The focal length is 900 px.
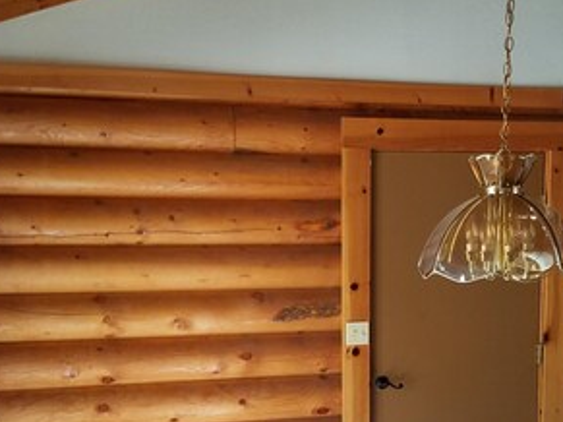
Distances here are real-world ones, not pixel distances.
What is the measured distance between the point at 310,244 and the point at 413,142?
67cm

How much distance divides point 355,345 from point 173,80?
1.44m

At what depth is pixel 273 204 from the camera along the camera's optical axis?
4110 millimetres

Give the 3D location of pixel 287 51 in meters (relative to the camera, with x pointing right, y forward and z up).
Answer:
(0.03, 4.02, 0.70)

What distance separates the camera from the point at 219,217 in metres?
4.03

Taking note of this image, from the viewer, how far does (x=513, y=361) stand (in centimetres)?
430

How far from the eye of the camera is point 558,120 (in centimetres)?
431

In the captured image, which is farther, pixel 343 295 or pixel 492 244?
pixel 343 295

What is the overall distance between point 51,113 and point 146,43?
49 centimetres

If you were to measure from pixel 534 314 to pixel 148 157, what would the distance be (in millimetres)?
1994

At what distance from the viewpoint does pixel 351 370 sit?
13.6 feet

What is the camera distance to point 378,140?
4.13m

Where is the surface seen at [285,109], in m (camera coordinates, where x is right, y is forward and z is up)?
(0.02, 4.09, 0.45)

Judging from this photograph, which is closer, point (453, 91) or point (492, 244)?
point (492, 244)

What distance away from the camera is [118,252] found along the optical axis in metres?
3.96

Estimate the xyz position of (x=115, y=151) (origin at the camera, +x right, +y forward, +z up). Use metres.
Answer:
(-0.71, 3.94, 0.25)

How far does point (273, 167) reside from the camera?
407 cm

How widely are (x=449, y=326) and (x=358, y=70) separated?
4.19 ft

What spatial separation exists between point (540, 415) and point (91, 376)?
2.17 m

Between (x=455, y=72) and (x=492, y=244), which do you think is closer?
(x=492, y=244)

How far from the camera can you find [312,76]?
404cm
